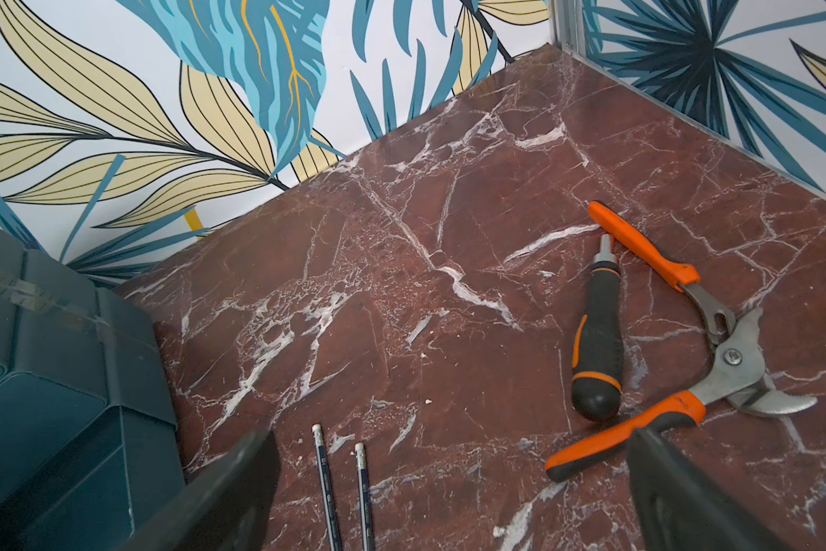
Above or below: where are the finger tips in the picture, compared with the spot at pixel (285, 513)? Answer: Above
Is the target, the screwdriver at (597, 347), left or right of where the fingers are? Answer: Right
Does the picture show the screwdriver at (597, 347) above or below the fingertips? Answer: Above
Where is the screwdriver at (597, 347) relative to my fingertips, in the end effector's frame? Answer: Right 10.5 cm, then down 9.6 cm, then forward 14.3 cm
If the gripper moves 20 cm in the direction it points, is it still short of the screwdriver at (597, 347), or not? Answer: No
